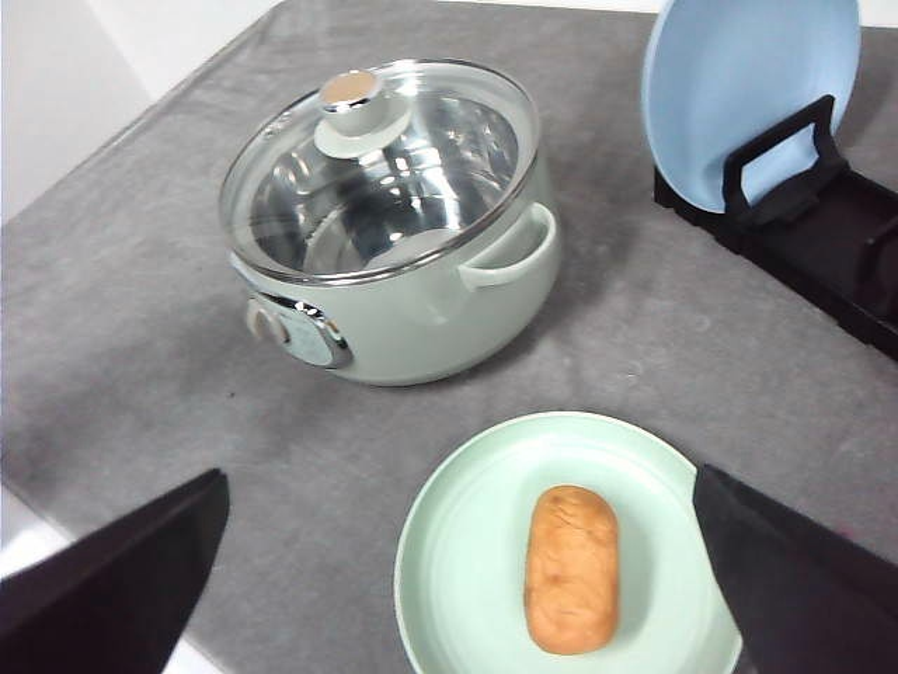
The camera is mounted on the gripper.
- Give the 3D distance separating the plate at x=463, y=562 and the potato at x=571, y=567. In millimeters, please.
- About 86 mm.
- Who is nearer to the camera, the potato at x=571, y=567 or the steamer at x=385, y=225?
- The potato.
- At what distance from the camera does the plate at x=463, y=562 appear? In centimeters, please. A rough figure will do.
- About 40 cm.
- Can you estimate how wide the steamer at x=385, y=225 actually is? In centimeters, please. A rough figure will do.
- About 23 cm.
